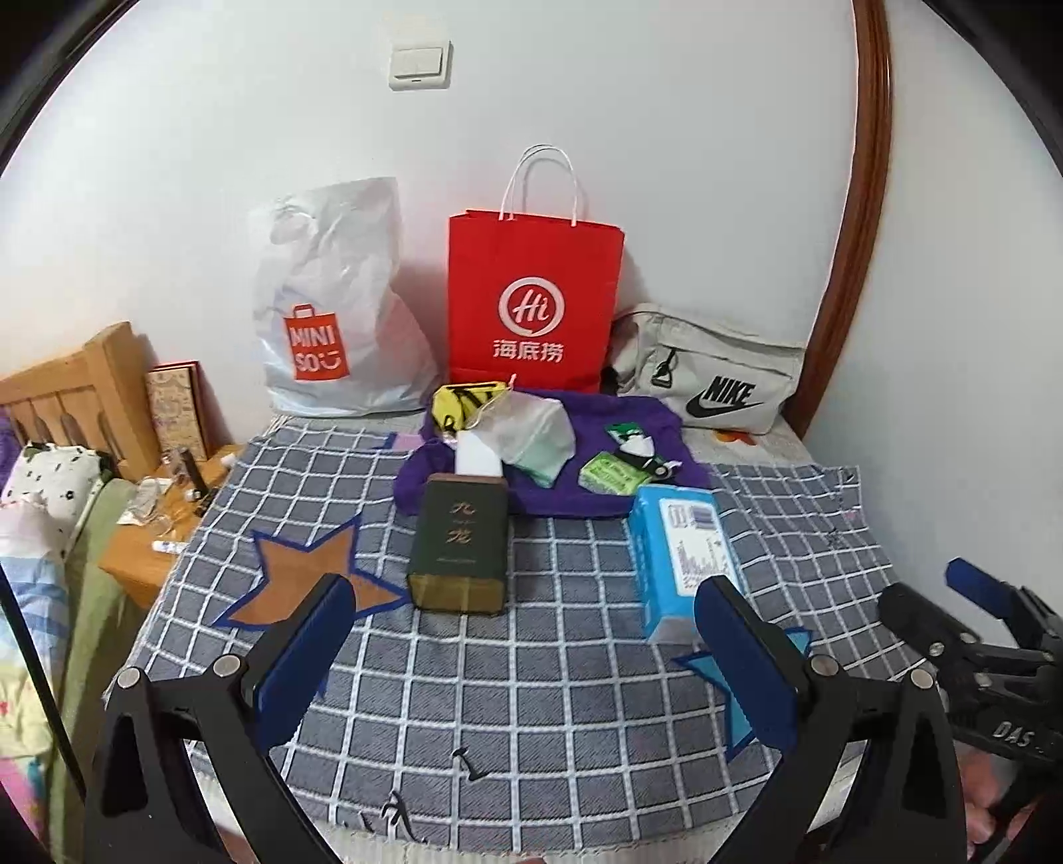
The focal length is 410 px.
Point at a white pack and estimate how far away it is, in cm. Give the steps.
Location: (476, 456)
Edges: (455, 452), (499, 455)
Size in pixels = sqrt((499 - 455)^2 + (455 - 452)^2) = 44 px
Physical size: about 4.9 cm
Depth = focal length * physical size / size in pixels = 410 * 4.9 / 44 = 45.7 cm
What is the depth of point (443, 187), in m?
0.50
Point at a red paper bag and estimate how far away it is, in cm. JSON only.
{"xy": [531, 299], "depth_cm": 51.1}
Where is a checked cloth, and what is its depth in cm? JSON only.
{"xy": [504, 684], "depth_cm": 29.5}
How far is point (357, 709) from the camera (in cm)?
25.9
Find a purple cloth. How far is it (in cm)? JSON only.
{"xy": [551, 496], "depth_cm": 42.4}
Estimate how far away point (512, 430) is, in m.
0.48
